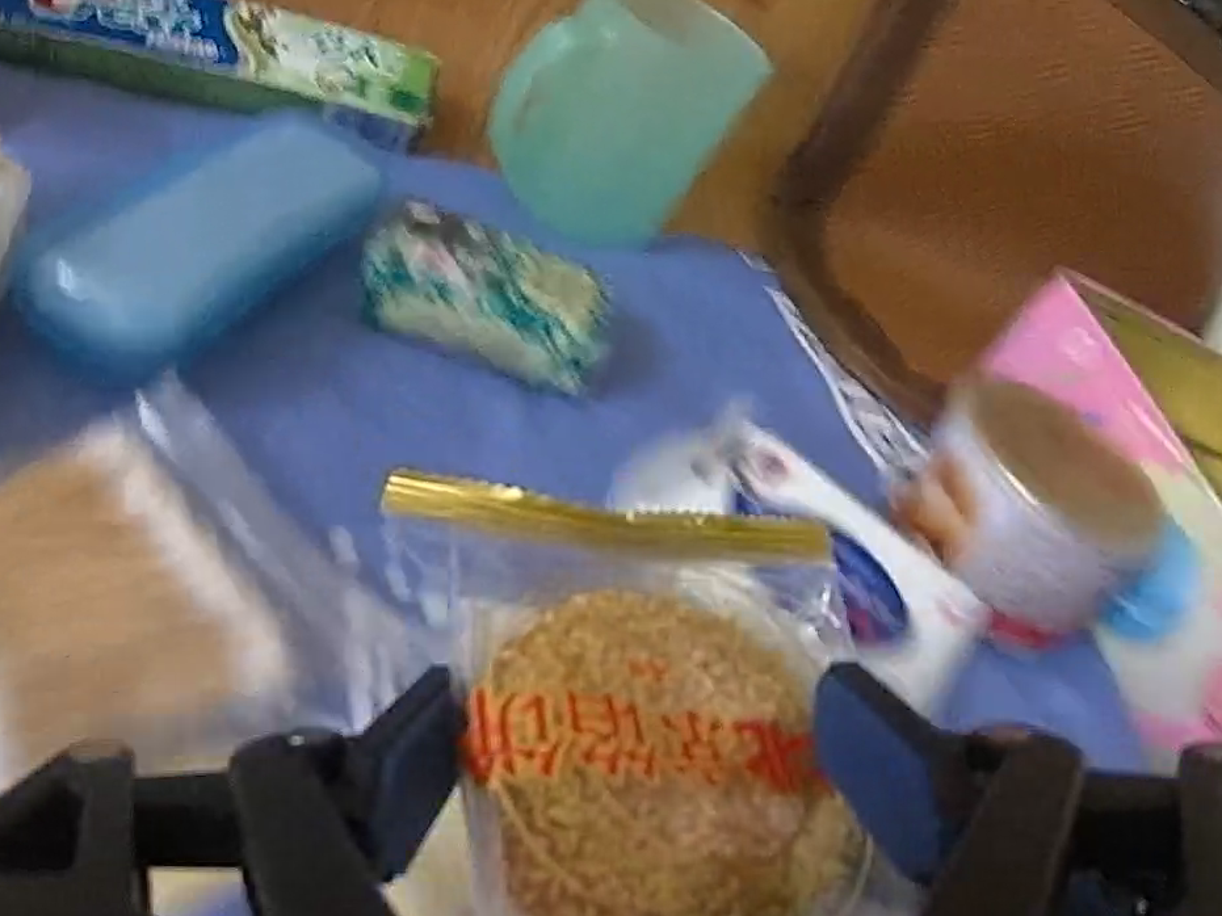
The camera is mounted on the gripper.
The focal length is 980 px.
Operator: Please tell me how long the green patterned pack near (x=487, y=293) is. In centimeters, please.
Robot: That's around 8 cm.
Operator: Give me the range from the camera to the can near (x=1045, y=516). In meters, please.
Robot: Maybe 0.27 m.
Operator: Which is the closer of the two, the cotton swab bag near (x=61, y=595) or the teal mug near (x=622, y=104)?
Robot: The cotton swab bag is nearer.
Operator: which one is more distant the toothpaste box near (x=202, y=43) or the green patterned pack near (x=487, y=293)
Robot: The toothpaste box, I'd say.
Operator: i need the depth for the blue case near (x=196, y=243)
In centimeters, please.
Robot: 22 cm from the camera.
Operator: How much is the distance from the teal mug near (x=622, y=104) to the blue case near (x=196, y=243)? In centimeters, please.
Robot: My estimate is 19 cm.
